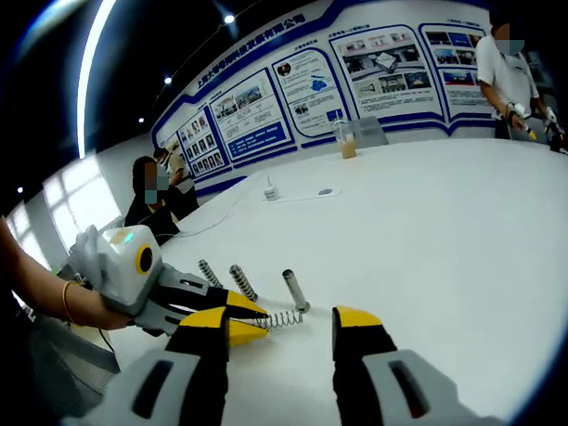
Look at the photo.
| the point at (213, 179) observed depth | 138 in |
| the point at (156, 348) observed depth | 7 in |
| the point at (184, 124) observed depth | 122 in |
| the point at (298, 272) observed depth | 11 in |
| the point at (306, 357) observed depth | 6 in |
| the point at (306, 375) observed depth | 5 in |
